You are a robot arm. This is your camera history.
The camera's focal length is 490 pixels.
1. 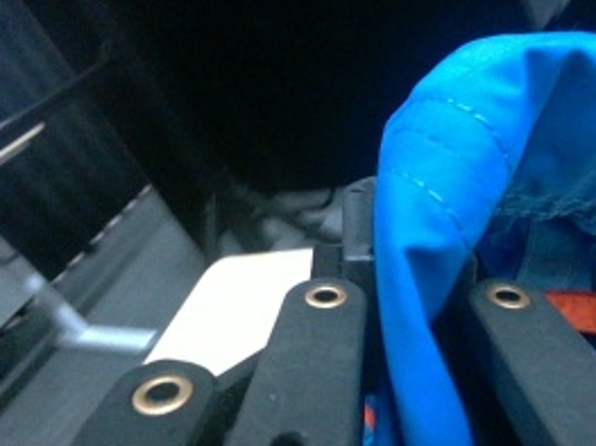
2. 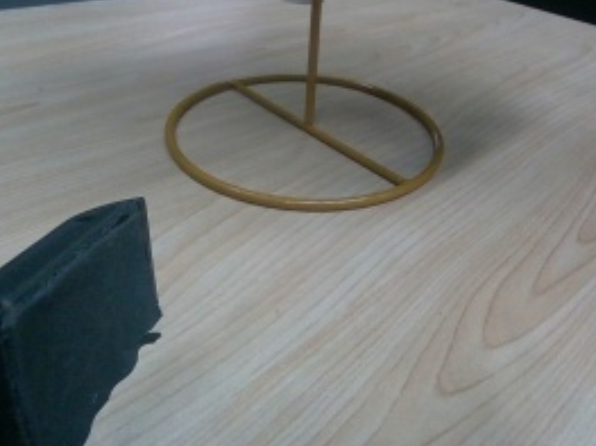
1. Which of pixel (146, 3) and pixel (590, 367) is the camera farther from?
pixel (146, 3)
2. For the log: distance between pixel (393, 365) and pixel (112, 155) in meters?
0.18
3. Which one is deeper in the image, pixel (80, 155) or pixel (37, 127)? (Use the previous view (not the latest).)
pixel (80, 155)
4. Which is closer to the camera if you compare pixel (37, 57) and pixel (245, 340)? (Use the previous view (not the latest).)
pixel (245, 340)
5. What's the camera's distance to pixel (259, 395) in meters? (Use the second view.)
0.15
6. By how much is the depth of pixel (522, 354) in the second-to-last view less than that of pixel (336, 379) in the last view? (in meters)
0.10
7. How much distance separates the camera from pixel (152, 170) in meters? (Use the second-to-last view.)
1.48
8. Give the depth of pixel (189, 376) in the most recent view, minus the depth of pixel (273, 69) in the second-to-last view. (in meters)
-1.23
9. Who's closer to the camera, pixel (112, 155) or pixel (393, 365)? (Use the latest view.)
pixel (393, 365)
